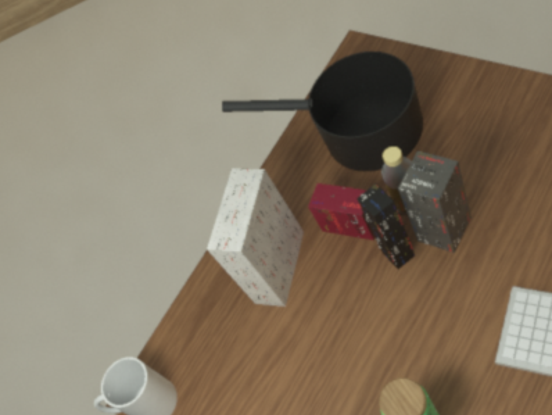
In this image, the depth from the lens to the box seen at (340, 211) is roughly 4.2 ft.
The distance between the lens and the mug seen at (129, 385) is 4.3 ft.
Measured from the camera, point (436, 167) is 3.8 ft away.
